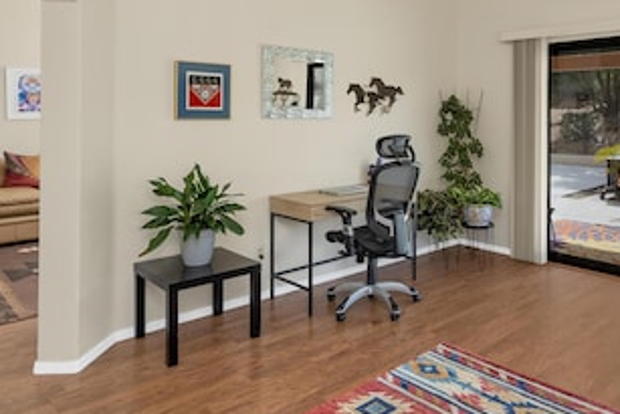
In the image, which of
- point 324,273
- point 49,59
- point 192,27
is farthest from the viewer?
point 324,273

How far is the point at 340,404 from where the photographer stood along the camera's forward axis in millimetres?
2825

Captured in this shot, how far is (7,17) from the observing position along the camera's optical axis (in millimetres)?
7095

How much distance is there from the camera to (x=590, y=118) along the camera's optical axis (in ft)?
15.0

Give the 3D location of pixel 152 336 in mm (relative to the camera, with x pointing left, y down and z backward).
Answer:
(913, 753, -3830)

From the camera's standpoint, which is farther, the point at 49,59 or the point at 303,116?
the point at 303,116

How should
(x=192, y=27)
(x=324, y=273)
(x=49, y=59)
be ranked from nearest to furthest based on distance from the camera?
(x=49, y=59)
(x=192, y=27)
(x=324, y=273)

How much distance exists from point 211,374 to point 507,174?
3.26 m

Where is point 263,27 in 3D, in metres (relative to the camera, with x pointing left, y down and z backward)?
(0.33, -1.32, -4.08)

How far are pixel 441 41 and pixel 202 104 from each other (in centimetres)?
261

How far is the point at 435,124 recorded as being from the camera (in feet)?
17.6

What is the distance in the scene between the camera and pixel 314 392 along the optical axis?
9.77 feet

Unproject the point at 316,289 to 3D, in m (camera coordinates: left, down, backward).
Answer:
(-0.08, 0.61, -4.54)

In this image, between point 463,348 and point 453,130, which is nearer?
point 463,348

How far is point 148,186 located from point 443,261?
8.97ft

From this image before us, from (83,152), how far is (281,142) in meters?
1.46

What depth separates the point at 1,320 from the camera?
4.31m

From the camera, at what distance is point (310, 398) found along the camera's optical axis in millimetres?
2922

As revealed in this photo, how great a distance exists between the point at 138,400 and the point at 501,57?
4.02 m

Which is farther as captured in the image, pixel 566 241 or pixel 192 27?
pixel 566 241

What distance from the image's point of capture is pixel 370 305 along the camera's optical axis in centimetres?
416

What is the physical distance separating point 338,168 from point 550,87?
2.14m

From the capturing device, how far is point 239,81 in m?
4.03
